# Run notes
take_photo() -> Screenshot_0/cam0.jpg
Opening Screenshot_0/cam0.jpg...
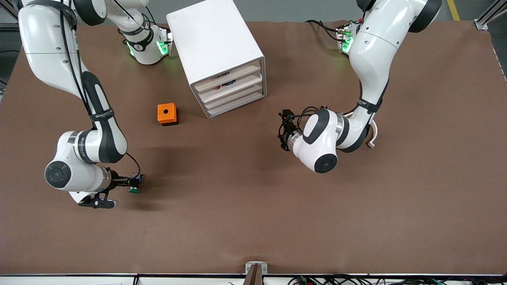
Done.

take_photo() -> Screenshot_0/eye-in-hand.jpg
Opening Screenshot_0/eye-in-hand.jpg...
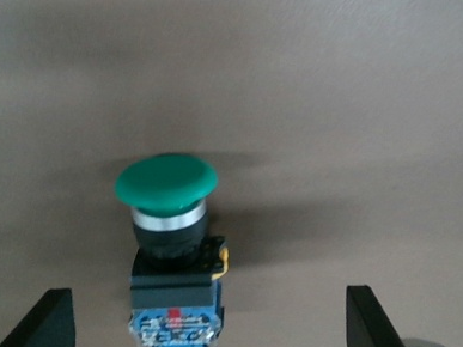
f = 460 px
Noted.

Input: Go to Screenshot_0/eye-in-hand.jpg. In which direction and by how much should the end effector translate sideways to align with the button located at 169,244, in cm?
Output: Left: 1.6 cm.
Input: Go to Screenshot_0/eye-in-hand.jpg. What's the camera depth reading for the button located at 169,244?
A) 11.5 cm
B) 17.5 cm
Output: B
